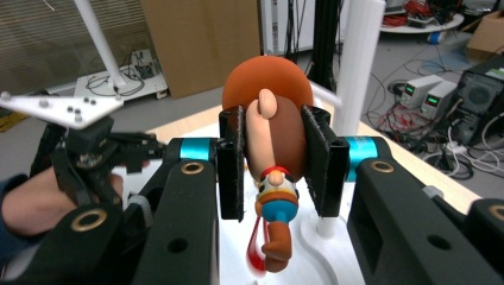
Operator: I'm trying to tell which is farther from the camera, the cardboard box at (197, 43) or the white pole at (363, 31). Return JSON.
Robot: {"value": "cardboard box"}
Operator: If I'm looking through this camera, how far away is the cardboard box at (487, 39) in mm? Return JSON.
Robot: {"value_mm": 1917}
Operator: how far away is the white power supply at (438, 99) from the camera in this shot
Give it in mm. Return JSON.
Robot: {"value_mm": 1398}
